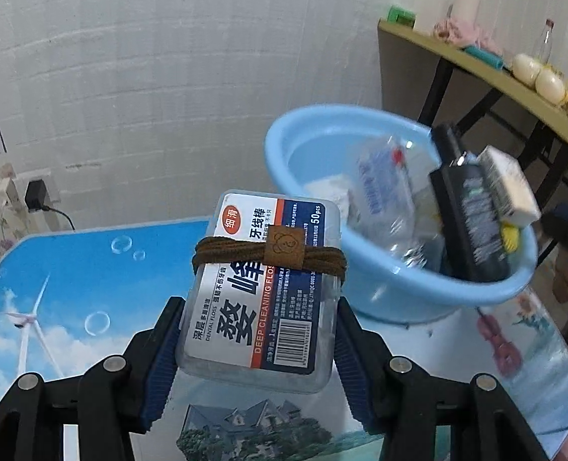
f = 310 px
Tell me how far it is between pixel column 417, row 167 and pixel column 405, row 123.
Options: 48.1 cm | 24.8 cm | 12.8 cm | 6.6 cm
12.8 cm
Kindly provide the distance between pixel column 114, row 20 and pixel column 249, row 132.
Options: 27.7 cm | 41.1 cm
41.1 cm
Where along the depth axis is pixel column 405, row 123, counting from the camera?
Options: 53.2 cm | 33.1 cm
33.1 cm
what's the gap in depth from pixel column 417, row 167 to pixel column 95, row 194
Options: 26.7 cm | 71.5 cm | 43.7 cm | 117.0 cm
43.7 cm
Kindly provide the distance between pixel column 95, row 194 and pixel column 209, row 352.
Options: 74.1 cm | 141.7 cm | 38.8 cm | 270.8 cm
74.1 cm
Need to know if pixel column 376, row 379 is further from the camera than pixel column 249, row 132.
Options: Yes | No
No
